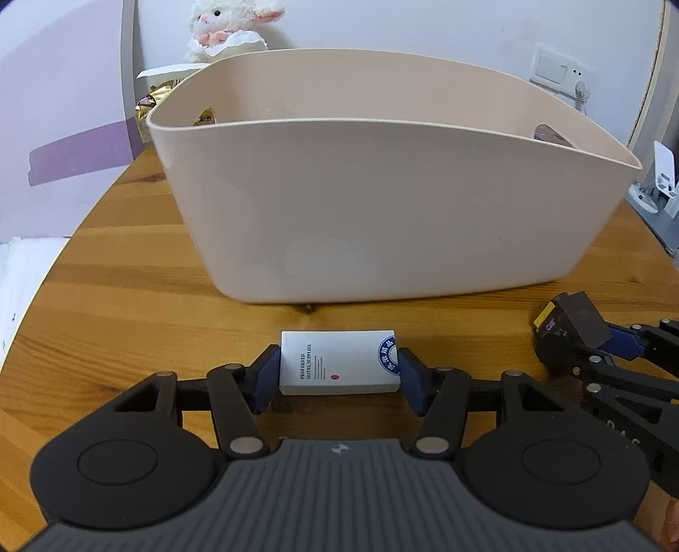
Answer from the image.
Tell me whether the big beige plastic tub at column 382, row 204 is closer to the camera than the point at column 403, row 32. Yes.
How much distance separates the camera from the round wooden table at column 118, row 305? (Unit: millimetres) 183 mm.
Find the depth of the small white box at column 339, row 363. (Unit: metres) 0.14 m.
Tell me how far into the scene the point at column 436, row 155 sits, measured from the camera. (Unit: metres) 0.11 m.
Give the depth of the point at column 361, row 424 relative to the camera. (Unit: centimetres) 15 cm.
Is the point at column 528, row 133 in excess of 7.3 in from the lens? Yes.
